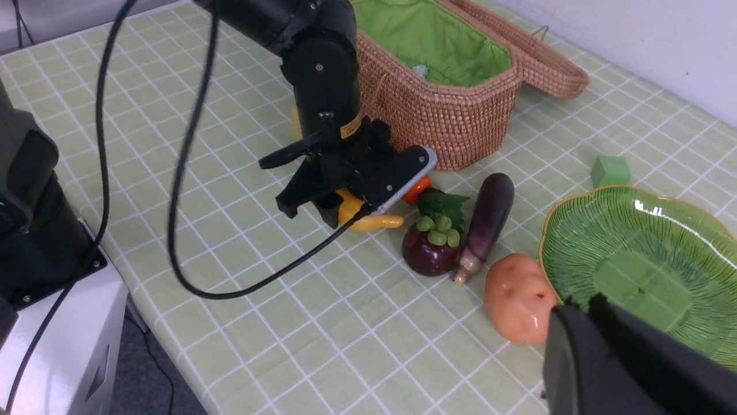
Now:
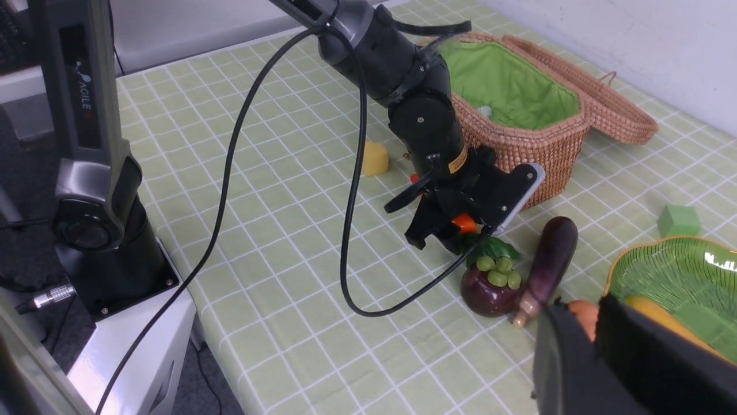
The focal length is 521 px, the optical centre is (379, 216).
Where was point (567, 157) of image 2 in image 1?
[501, 113]
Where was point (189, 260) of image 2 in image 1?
[116, 240]
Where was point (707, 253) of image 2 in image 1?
[637, 201]
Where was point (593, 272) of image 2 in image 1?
[529, 226]
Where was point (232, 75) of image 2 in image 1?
[153, 41]
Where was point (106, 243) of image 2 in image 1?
[12, 228]
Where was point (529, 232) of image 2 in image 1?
[468, 190]
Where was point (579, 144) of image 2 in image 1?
[512, 100]
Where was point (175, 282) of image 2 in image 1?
[102, 263]
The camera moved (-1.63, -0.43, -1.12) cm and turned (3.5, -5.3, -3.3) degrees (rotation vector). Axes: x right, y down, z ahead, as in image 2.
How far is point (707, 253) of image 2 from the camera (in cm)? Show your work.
Match in image 1: (637, 201)
Lens distortion: small
Without the rotation = (637, 201) rotated by (-3.5, 5.3, 3.3) degrees = (700, 250)
Parallax in x = 700 - 707 = -7 px, too small to triangulate
Depth by eye ≈ 60.8 cm
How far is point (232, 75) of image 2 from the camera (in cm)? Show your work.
Match in image 1: (153, 41)
Lens distortion: small
Without the rotation = (153, 41) rotated by (-3.5, 5.3, 3.3) degrees = (221, 70)
Parallax in x = 221 - 232 = -11 px
Pixels from centre = 221 - 379 = -158 px
Depth = (focal length · move right - pixels from centre · move ahead) / parallax = (521 · (-1.63) - (-158) · (-1.12)) / (-11) = (-849.23 - 176.96) / (-11) = -1026.19 / (-11) = 93.3 cm
